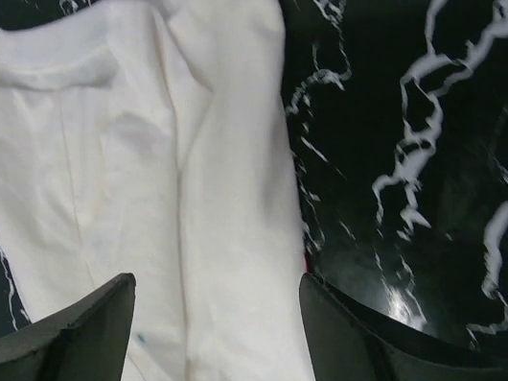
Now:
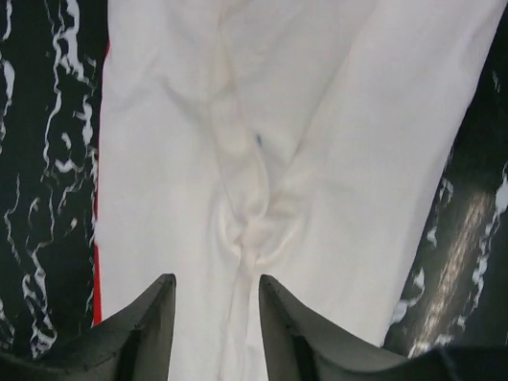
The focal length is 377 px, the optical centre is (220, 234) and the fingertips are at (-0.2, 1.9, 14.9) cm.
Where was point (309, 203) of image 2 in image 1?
[218, 370]
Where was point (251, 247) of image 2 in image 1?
out of view
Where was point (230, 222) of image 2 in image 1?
out of view
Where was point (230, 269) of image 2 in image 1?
out of view
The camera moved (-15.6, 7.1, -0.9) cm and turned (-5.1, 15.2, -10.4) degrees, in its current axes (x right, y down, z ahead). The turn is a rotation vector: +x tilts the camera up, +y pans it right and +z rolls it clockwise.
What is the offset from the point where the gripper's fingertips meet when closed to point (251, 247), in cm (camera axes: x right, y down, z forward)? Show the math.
Same point in image 1: out of view, so can't triangulate
Depth ~ 27.8 cm
Right of the camera = (x - centre x) * depth / focal length = (251 - 220) * 27.8 / 377 = 2.3 cm
Down from the camera = (y - centre y) * depth / focal length = (247 - 234) * 27.8 / 377 = 1.0 cm
From the fingertips = (right, down, depth) - fingertips = (2.3, 1.0, 27.8) - (-0.2, 1.9, 14.9) = (2.5, -0.9, 12.9) cm
Between the fingers? no
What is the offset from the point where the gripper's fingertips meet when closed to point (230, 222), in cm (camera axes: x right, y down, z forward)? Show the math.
Same point in image 1: out of view, so can't triangulate
Depth ~ 27.5 cm
Right of the camera = (x - centre x) * depth / focal length = (230 - 220) * 27.5 / 377 = 0.7 cm
Down from the camera = (y - centre y) * depth / focal length = (222 - 234) * 27.5 / 377 = -0.9 cm
From the fingertips = (right, down, depth) - fingertips = (0.7, -0.9, 27.5) - (-0.2, 1.9, 14.9) = (0.9, -2.8, 12.6) cm
Between the fingers? no
